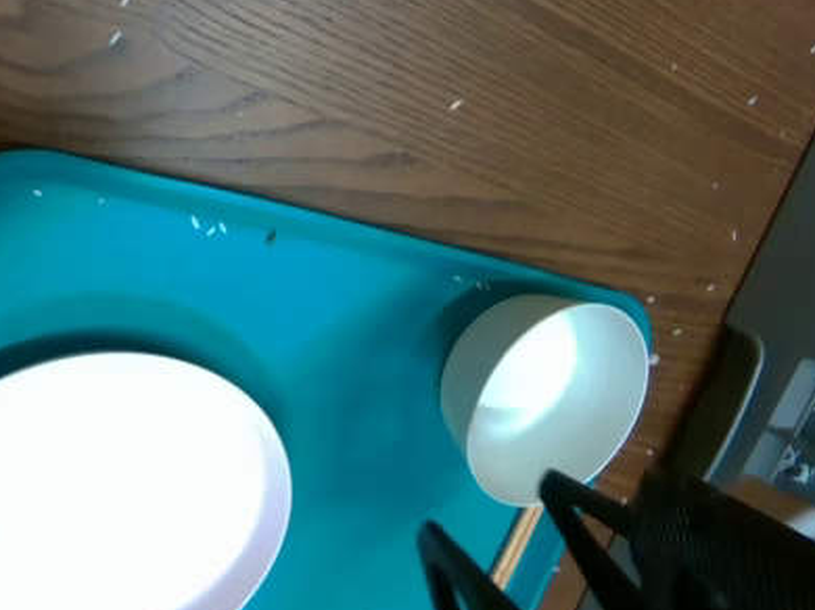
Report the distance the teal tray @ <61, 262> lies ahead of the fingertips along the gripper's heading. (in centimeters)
17.6

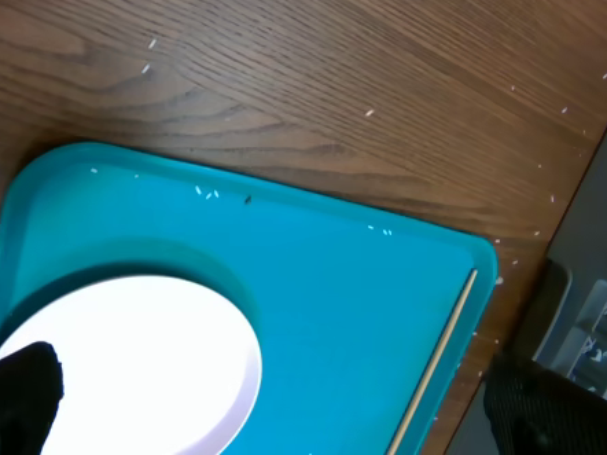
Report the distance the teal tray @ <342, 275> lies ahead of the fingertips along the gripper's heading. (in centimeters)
23.4

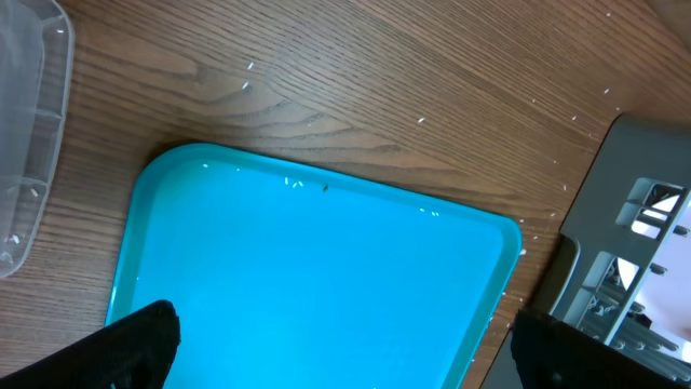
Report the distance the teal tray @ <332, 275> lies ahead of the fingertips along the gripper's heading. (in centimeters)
20.3

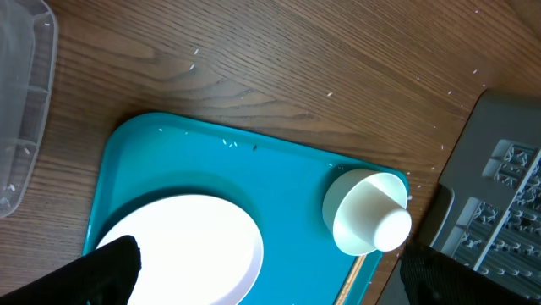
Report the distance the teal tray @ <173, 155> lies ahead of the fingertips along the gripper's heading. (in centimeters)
17.8

